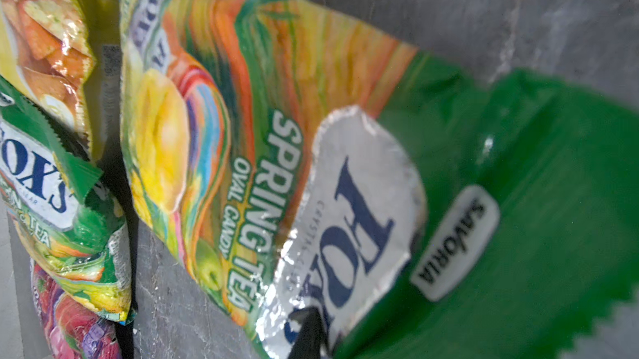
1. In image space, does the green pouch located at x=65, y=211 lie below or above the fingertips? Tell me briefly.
The green pouch located at x=65, y=211 appears above the fingertips in the frame.
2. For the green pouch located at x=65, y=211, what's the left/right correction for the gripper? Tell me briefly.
15.8 cm left, roughly.
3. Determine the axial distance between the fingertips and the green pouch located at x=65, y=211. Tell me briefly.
Roughly 7.4 cm ahead of the tips.
